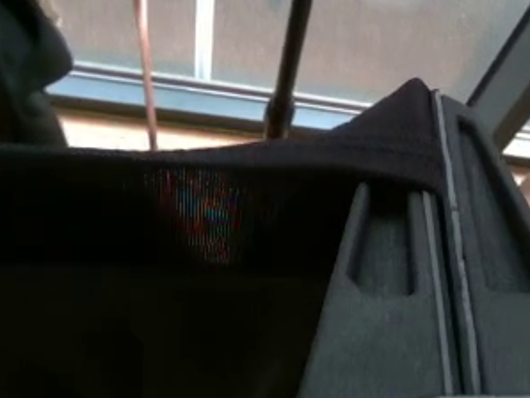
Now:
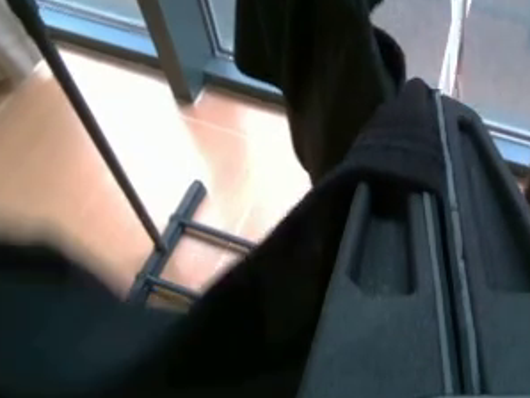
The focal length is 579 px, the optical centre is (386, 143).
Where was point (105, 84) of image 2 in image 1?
out of view
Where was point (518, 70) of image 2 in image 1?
[261, 29]
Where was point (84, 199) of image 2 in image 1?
out of view
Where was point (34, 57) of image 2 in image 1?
out of view
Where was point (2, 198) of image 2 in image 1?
out of view
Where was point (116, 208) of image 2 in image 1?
out of view
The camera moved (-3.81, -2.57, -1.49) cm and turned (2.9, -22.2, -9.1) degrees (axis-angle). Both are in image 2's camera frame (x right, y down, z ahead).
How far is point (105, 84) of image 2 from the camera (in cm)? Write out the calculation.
Match in image 1: out of view, so can't triangulate
Estimated depth ≈ 180.9 cm
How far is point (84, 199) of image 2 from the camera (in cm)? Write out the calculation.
Match in image 1: out of view, so can't triangulate
Estimated depth ≈ 160.7 cm
